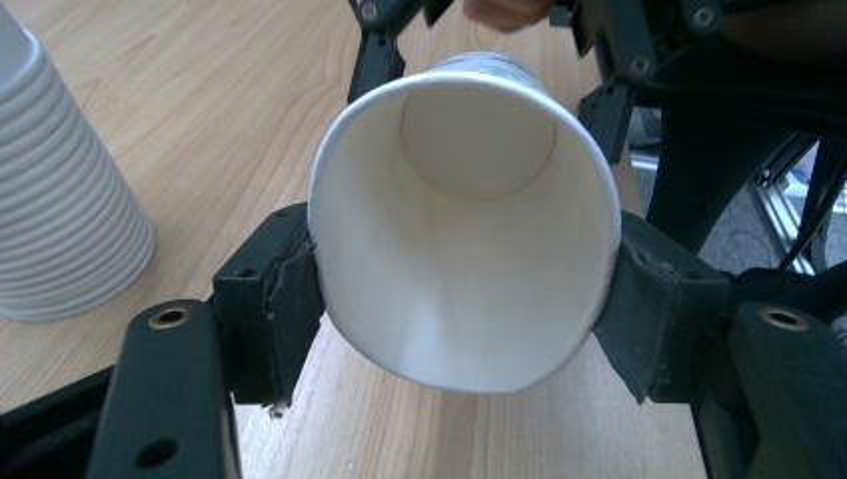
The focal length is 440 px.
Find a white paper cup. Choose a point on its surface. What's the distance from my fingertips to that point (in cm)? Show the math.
Where the fingertips would meet: at (462, 247), depth ≈ 11.2 cm
White paper cup: at (466, 210), depth ≈ 14.4 cm
Forward = object depth - fingertip depth = 14.4 - 11.2 = 3.2 cm
Right of the fingertips ≈ 0.4 cm
Down from the fingertips ≈ -1.2 cm
Straight-line distance = sqrt(forward^2 + right^2 + down^2) = sqrt(3.2^2 + 0.4^2 + (-1.2)^2) = 3.4 cm
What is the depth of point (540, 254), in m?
0.11
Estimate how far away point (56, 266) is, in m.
0.17
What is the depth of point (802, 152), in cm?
118.4
